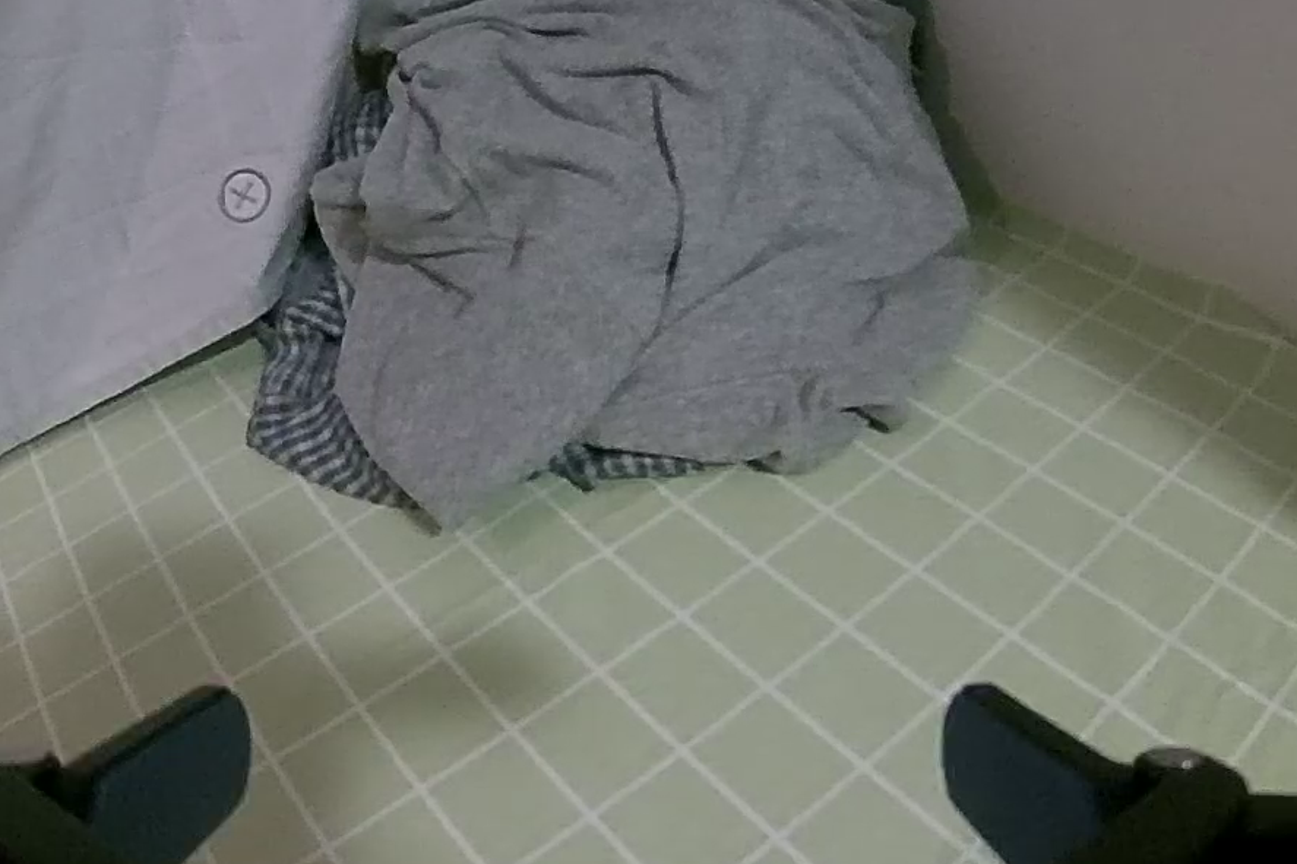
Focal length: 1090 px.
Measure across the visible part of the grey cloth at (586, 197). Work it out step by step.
True size ≈ 30.7 cm
Endpoints: (328, 239), (934, 142)
Size in the image = √((934 − 328)² + (239 − 142)²) = 614 px
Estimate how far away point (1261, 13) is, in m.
0.403
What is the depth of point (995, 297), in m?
0.529
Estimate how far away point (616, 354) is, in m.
0.441
